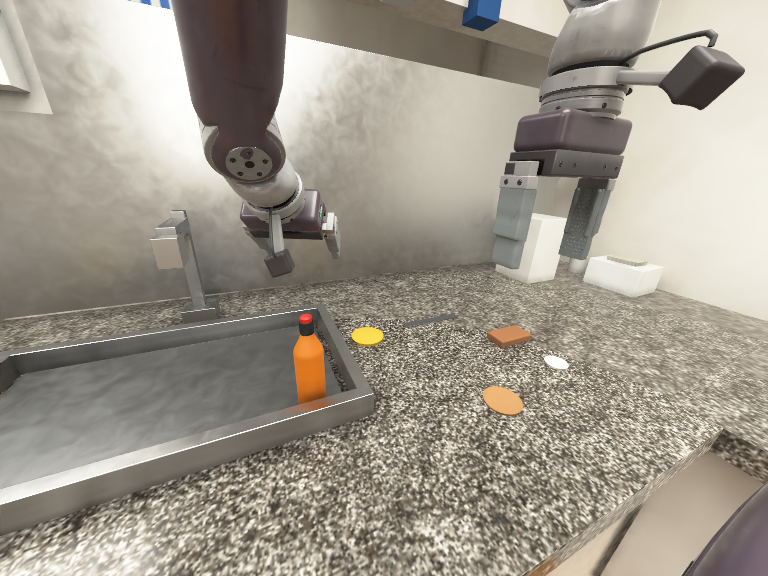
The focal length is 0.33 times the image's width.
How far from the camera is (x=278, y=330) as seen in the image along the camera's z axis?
0.907 m

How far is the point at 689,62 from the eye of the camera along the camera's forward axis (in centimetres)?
16.8

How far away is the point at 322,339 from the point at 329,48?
103.0 centimetres

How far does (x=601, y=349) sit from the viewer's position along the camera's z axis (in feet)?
2.926

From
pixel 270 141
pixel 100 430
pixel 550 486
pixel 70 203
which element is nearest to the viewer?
pixel 270 141

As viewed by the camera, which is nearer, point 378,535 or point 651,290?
point 378,535

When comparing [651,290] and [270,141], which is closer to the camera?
[270,141]

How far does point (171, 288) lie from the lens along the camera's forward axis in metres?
1.071

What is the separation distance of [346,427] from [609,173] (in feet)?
1.946

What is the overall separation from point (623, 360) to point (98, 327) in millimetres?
1659

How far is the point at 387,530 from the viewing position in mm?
421

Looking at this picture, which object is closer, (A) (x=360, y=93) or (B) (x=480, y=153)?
(A) (x=360, y=93)

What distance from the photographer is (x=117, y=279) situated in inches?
39.09

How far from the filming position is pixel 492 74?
7.358ft

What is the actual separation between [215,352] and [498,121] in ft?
5.156

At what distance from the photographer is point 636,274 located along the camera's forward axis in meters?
1.268

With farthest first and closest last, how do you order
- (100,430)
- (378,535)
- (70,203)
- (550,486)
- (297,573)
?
(70,203) → (100,430) → (550,486) → (378,535) → (297,573)

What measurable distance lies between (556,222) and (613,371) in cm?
79.9

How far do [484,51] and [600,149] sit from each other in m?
2.793

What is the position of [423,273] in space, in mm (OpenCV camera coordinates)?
(215, -79, 1521)

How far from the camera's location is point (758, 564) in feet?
0.345

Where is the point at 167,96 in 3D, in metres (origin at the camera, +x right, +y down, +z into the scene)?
(-0.680, -0.601, 0.878)

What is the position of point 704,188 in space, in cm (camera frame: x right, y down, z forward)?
(146.0, -45.3, 127.4)
